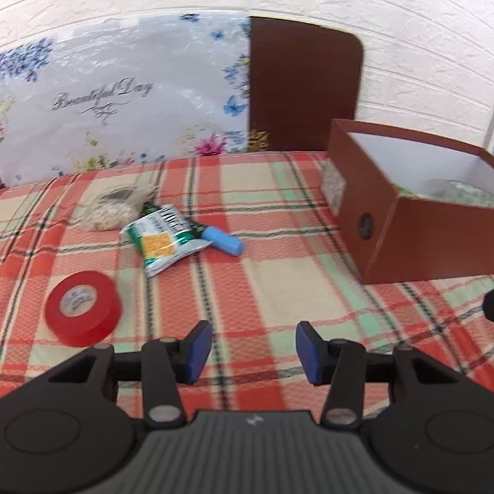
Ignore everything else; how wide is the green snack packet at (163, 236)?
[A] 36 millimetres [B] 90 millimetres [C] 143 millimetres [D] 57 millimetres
D
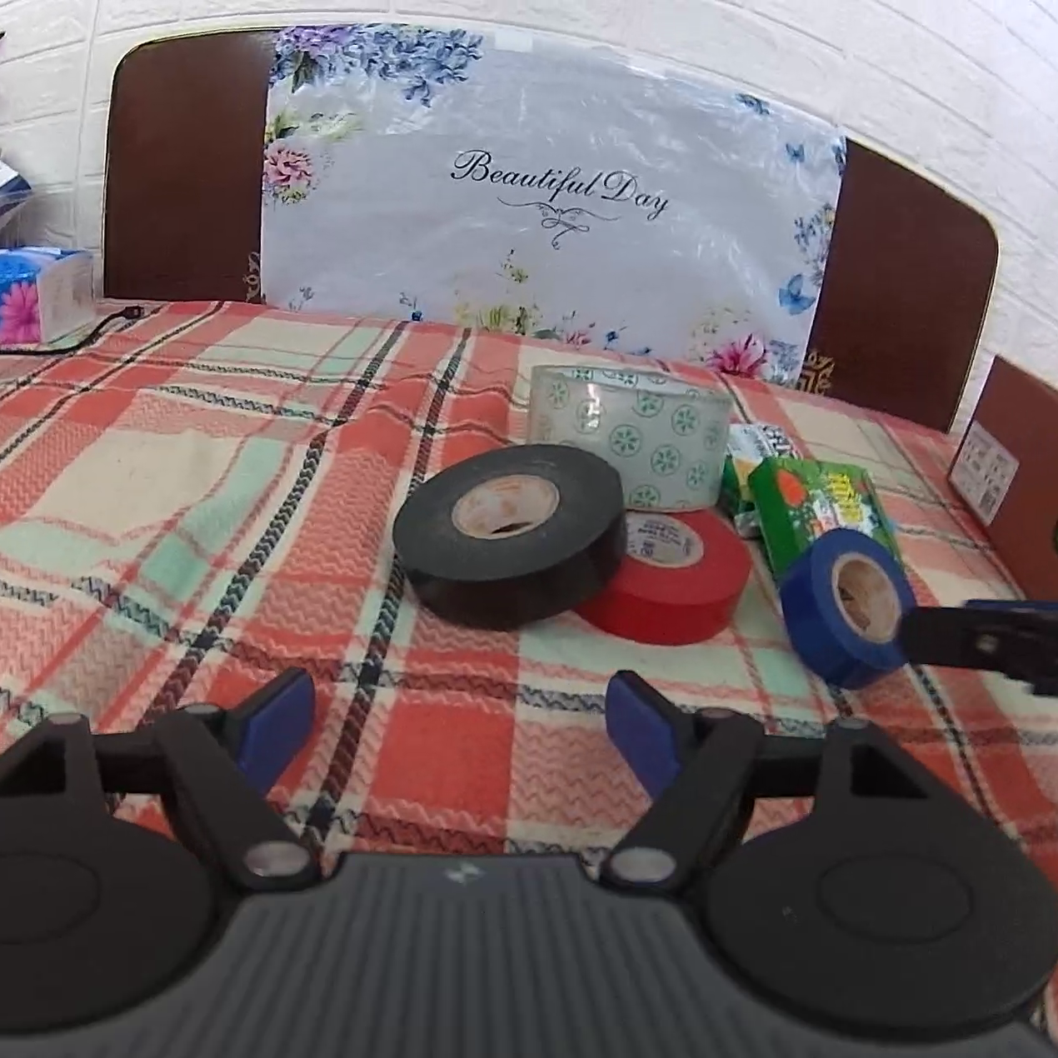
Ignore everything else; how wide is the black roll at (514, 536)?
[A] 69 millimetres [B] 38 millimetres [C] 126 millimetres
A
